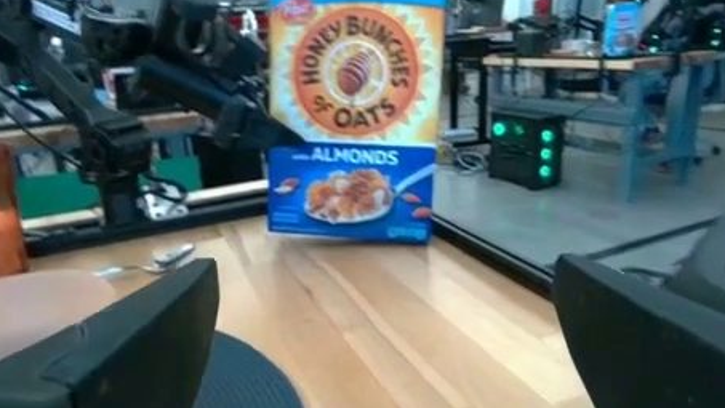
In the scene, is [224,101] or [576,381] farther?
[224,101]

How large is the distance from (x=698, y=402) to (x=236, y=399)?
0.34 meters

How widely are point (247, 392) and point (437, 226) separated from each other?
0.35 m

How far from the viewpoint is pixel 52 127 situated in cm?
179.4

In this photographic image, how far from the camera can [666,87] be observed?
3399 millimetres

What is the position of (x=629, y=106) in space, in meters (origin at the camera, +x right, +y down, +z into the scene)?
(1.569, -0.576, 3.139)

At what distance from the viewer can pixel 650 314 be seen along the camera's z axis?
0.08m

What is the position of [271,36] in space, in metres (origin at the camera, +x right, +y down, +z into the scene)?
(-0.103, -0.188, 0.572)

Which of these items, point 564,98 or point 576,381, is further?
point 564,98

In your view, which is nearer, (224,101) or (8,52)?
(224,101)

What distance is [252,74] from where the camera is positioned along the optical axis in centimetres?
59.2

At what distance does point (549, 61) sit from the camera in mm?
3377

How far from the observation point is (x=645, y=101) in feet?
10.86

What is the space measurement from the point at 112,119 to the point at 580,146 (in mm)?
3683

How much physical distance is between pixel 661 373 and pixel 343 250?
55.1 centimetres

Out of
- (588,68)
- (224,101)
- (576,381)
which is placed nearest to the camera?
(576,381)

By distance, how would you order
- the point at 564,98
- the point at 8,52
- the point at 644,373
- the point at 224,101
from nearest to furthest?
1. the point at 644,373
2. the point at 224,101
3. the point at 8,52
4. the point at 564,98

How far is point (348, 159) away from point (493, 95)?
3.87 meters

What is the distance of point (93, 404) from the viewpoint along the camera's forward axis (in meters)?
0.06

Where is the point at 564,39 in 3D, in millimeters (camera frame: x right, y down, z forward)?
(1418, -1167, 3736)

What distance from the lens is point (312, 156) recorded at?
607 mm

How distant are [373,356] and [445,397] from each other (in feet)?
0.24

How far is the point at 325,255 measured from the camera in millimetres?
616
